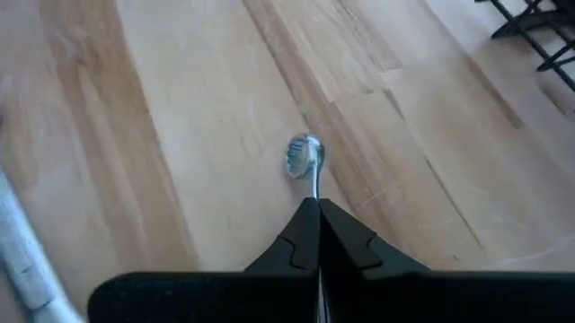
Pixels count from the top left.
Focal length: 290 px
Estimate how far the surface at (382, 74) lies from the small silver wrench @ (305, 157) in the physical scene.
Approximately 0.085 m.
From where this photo was taken, how far away is the surface at (231, 47)?
The surface at (231, 47) sits about 0.158 m away.
dist the surface at (231, 13) to the surface at (388, 260)?
~0.162 m
For this image, is the surface at (337, 128) less than 0.07 m away from the camera?
no
Distance of the surface at (439, 250) from the lens?
0.137 m.
